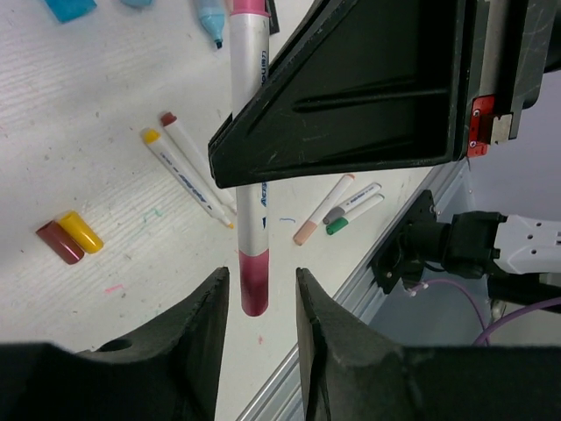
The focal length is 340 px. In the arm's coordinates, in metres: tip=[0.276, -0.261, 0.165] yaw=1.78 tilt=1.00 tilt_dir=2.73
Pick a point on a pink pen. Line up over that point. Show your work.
Pink pen: at (252, 219)
Going straight down, the gripper lands at: (137, 231)
Offset right in the image ≈ -0.015 m (measured parallel to the ground, though from here the point appears right of the landing spot)
Offset up in the image ≈ 0.024 m
Image right, in the arm's axes = (cos(yaw), sin(yaw)) = (cos(1.78), sin(1.78)) = (-0.208, 0.978)
Image up, in the arm's axes = (-sin(yaw), cos(yaw)) = (-0.978, -0.208)
Move = offset right × image right + offset up × image up = -0.015 × (-0.208, 0.978) + 0.024 × (-0.978, -0.208) = (-0.020, -0.020) m
New position = tip + move = (0.276, -0.261) + (-0.020, -0.020) = (0.256, -0.281) m
Distance to move = √((-0.020)² + (-0.020)²) = 0.028 m
Lined up before the move (within 0.02 m)? 0.028 ≥ 0.02, so no
